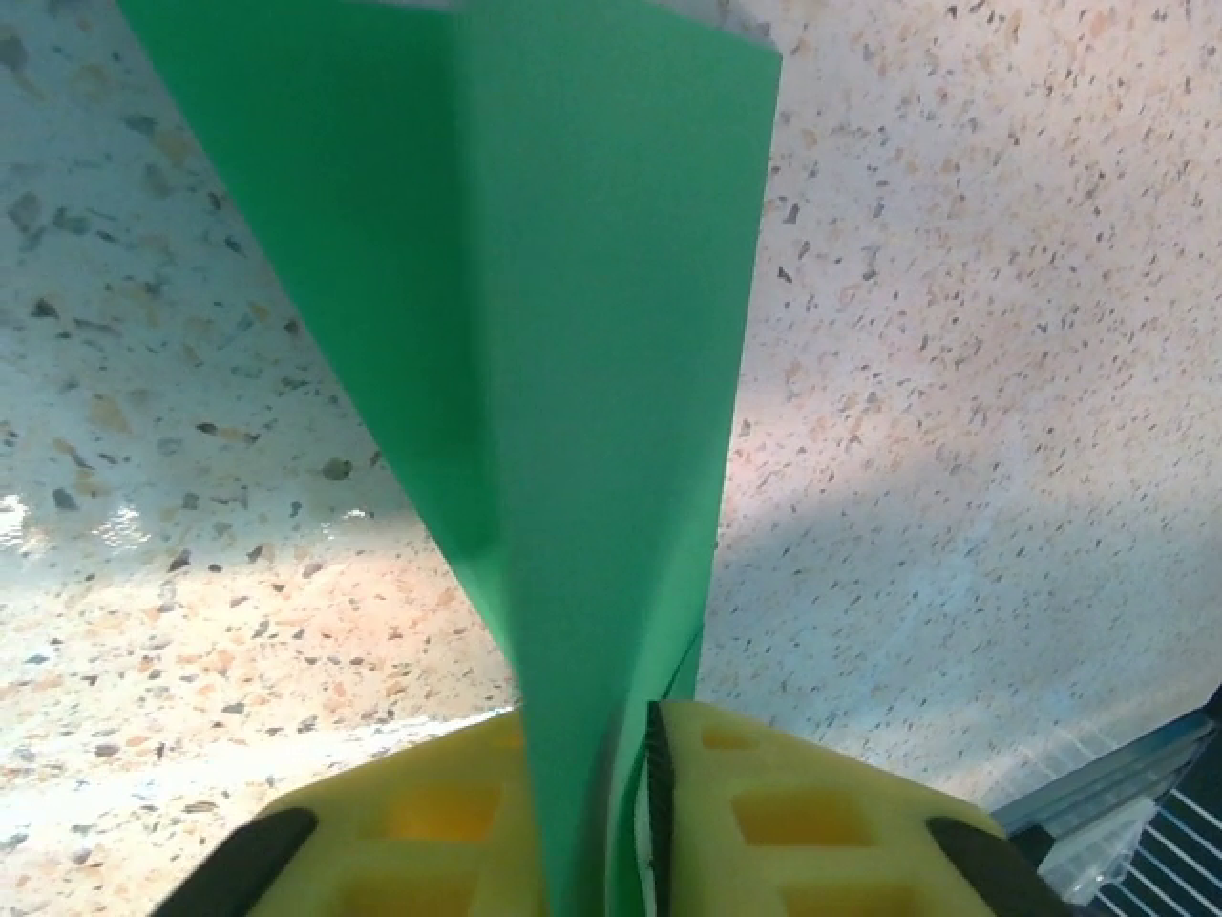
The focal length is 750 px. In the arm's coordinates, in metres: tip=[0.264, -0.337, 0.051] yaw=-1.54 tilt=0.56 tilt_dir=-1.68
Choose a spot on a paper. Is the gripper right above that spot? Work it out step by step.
Paper: at (499, 199)
Going straight down, the gripper lands at: (503, 571)
Offset right in the picture: about 0.001 m
Offset up in the picture: about 0.059 m
Picture right, in the arm's axes = (cos(yaw), sin(yaw)) = (cos(-1.54), sin(-1.54)) = (0.031, -1.000)
Picture up, in the arm's axes = (-sin(yaw), cos(yaw)) = (1.000, 0.031)
Move = offset right * picture right + offset up * picture up = 0.001 * (0.031, -1.000) + 0.059 * (1.000, 0.031) = (0.059, 0.001) m
Goal = tip + move = (0.264, -0.337) + (0.059, 0.001) = (0.323, -0.336) m
Distance to move = sqrt(0.059^2 + 0.001^2) = 0.059 m
Lined up (within 0.02 m)? 0.059 >= 0.02, so no
